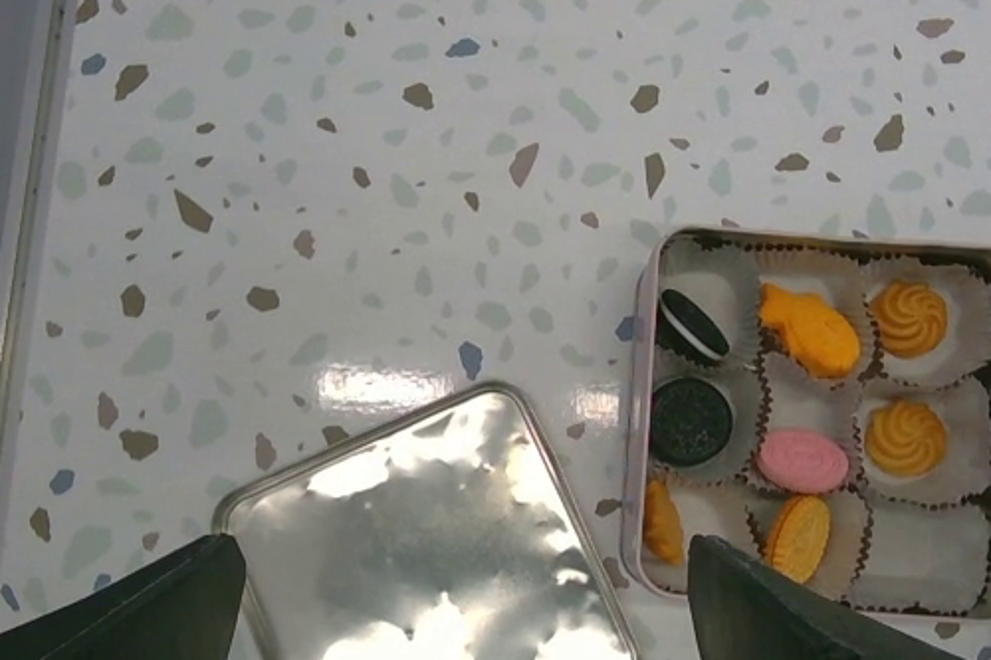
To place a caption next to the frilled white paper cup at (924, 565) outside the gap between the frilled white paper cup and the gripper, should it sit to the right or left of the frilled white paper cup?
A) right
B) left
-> A)
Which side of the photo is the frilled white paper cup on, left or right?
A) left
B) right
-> B)
